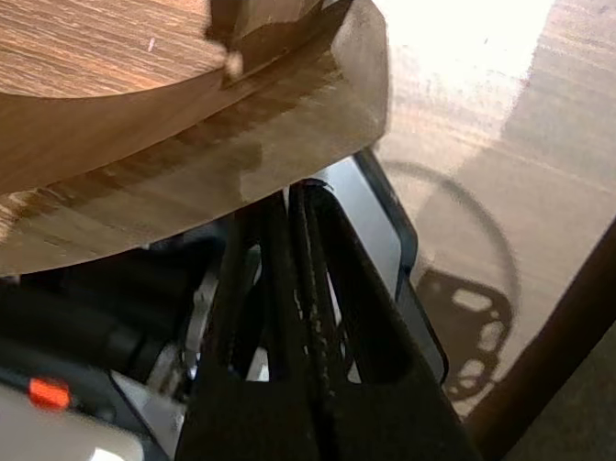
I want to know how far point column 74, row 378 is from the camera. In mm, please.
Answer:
approx. 299 mm
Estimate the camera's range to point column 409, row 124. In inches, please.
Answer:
approx. 26.2 in
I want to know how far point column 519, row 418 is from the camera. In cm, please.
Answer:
approx. 80.5 cm
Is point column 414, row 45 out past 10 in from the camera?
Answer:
yes
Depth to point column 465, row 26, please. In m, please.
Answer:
approx. 0.620 m
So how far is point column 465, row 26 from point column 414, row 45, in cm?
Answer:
approx. 5.2 cm
